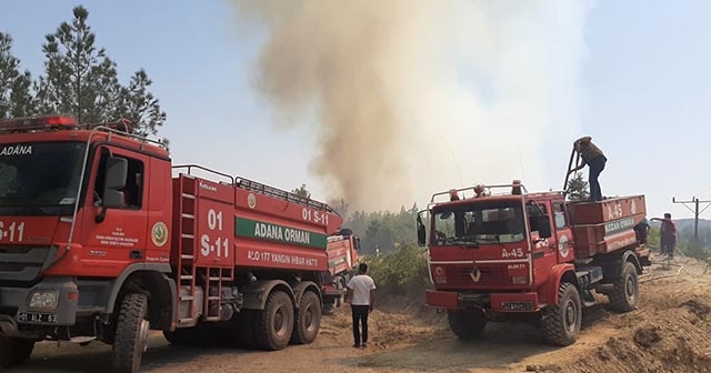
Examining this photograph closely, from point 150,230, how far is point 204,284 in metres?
1.42

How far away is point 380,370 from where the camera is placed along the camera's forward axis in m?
8.50

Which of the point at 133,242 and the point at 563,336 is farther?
the point at 563,336

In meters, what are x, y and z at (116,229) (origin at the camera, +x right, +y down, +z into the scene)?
(-2.80, 0.50, 6.98)

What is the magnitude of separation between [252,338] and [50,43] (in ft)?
30.2

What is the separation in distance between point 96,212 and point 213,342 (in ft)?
15.3

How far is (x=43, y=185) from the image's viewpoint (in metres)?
6.68

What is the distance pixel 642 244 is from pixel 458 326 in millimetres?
5388

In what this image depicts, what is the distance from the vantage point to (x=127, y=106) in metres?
15.3

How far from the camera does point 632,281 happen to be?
40.8ft

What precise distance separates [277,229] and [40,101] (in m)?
7.30

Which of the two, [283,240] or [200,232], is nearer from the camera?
[200,232]

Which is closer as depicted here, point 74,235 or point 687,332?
point 74,235

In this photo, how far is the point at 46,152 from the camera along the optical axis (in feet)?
22.5

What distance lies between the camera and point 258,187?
1018 cm

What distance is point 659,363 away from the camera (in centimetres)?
952

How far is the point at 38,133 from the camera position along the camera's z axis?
7.05 meters

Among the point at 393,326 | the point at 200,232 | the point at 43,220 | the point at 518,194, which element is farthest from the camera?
the point at 393,326

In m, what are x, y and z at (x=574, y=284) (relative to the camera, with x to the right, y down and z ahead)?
(3.93, 1.76, 10.69)

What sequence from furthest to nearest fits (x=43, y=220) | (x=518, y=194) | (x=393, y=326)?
(x=393, y=326), (x=518, y=194), (x=43, y=220)

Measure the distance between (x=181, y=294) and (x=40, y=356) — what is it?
2.68m

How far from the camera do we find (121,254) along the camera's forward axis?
7.04 meters

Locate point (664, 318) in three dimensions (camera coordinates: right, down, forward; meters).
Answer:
(5.63, 2.39, 10.84)
